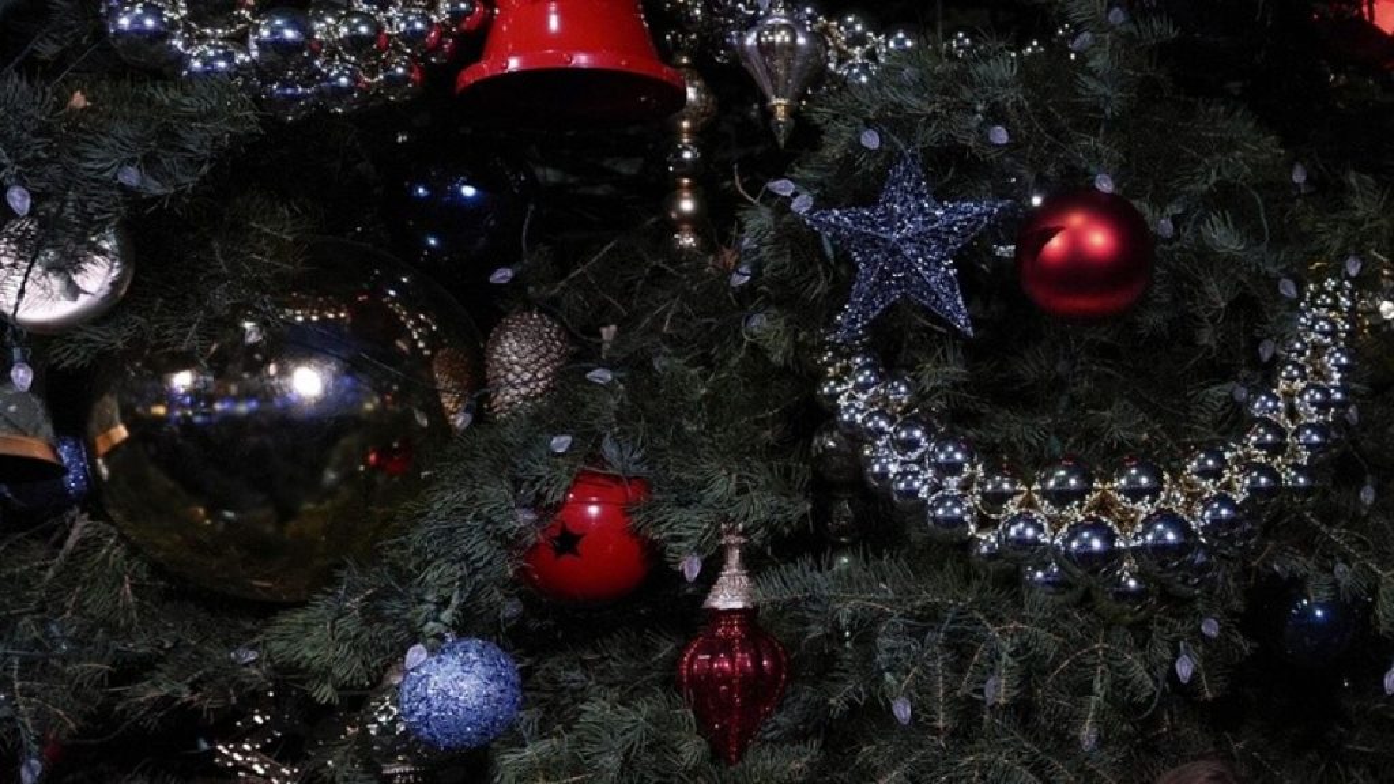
The depth of the blue glitter star ornament at (904, 248) is 5.1 feet.
Going straight from the round red bauble at (1085, 256) to the large mirrored ball ornament at (286, 429) covers 1.9 feet.
Taking the round red bauble at (1085, 256) as the reference, pixel (90, 523) is farther away by 0.8 feet.
The depth of the large mirrored ball ornament at (286, 429) is 5.4 feet.
